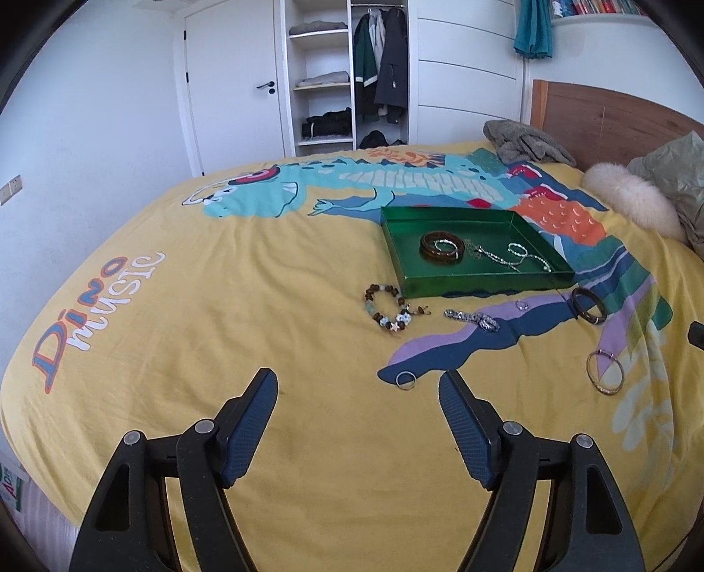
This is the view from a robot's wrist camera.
In this picture, how far from the camera is the tray seen at [480, 282]?
Options: 339 mm | 652 mm | 92 mm | 177 mm
339 mm
From where the camera stands, is the wardrobe seen at [343, 74] or the bed seen at [220, 308] closer?
Options: the bed | the wardrobe
the bed
i need the depth for pixel [501, 372]
Options: 120 mm | 553 mm | 56 mm | 258 mm
258 mm
Would you say pixel [205, 234] or pixel [351, 161] is farther from the camera?
Options: pixel [205, 234] | pixel [351, 161]
pixel [351, 161]
I need the actual distance from the tray seen at [480, 282] to the wardrobe seen at [343, 74], not the on-screen one.
Options: 4670 mm | 2805 mm | 1685 mm
1685 mm
If I'm looking through this camera, how far away is pixel [489, 415]?
Options: 76 mm | 12 mm | 41 mm | 22 mm
76 mm
Quick sanity check: pixel [210, 294] more than 160 mm out from the camera?
Options: No | Yes
Yes
What's the depth to pixel [282, 124]?
Options: 3466 mm | 1779 mm
1779 mm
